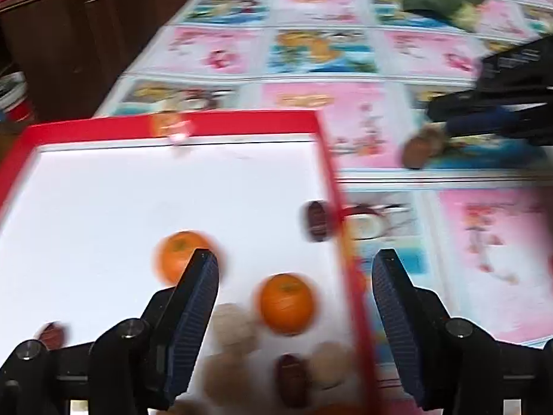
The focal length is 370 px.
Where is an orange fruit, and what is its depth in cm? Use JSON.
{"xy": [287, 300], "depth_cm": 16.7}
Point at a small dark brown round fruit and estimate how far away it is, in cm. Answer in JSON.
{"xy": [291, 369], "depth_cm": 14.9}
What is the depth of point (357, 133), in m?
0.31
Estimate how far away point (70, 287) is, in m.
0.19
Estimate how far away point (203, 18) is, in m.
0.51
